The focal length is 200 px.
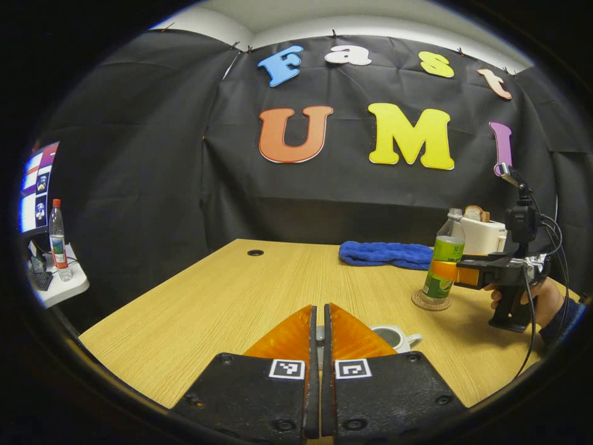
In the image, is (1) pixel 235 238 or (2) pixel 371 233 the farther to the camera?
(1) pixel 235 238

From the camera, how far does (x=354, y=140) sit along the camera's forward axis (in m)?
0.64

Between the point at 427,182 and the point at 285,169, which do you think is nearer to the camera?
the point at 427,182

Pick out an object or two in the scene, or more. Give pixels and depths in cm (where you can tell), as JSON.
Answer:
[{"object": "white teapot", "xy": [396, 337], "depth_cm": 16.3}, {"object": "wooden table", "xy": [220, 303], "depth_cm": 32.3}, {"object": "bottle", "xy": [449, 247], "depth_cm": 25.0}, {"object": "lid", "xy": [319, 334], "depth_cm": 10.1}, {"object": "small white stand", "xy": [62, 287]}]

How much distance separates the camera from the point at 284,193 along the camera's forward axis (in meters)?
0.72

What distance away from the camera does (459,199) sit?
1.751ft

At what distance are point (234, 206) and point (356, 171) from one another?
0.51m

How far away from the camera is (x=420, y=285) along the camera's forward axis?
36.9 cm

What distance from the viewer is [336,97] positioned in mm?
651

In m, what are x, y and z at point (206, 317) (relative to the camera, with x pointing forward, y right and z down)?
(0.272, -0.156, 0.179)

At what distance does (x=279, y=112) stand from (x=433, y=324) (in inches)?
36.54

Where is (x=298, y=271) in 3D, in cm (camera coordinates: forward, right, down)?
(48.8, 0.4, 14.0)

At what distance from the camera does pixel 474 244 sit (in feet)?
1.31

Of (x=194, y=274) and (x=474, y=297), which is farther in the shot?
(x=194, y=274)

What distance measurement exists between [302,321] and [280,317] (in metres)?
0.21

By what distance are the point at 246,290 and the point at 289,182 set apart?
1.552ft

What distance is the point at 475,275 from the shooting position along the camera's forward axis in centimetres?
18.4

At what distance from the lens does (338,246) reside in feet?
2.25
